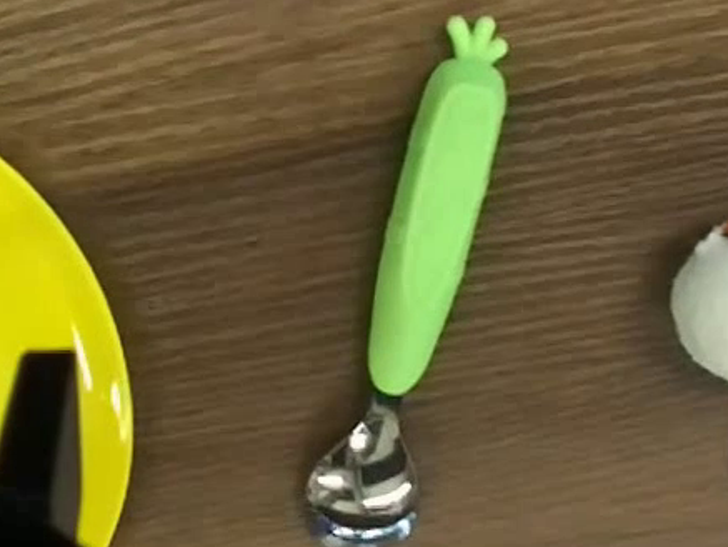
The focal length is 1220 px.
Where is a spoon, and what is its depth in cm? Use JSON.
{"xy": [437, 224], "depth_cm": 30.5}
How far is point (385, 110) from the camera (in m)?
0.313
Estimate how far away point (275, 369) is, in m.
0.330
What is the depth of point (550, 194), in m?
0.316
